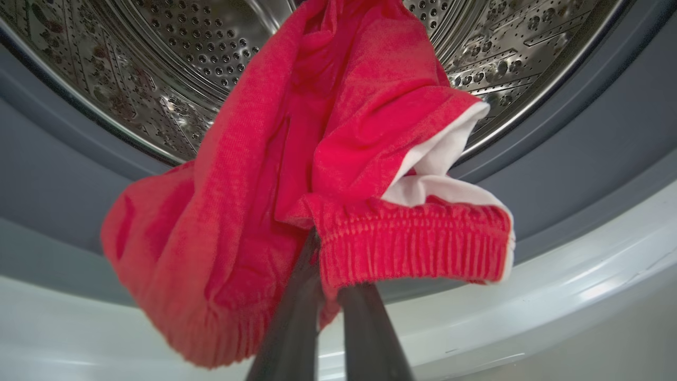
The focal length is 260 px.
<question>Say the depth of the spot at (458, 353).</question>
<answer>16.7 cm</answer>
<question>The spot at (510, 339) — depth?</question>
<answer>16.5 cm</answer>
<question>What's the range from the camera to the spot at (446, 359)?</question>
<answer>16.6 cm</answer>
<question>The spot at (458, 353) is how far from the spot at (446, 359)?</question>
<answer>0.9 cm</answer>
